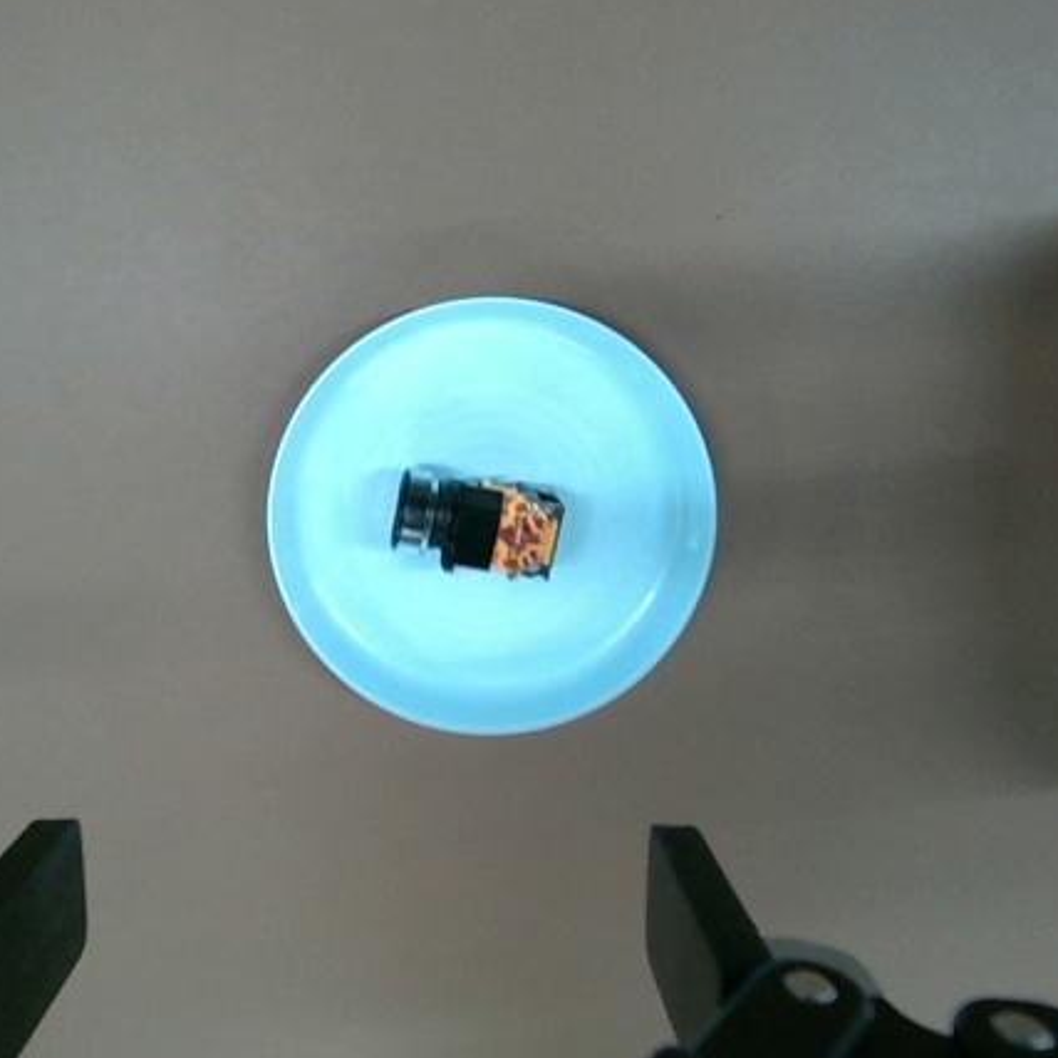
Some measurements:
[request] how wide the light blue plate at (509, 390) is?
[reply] 0.187m.
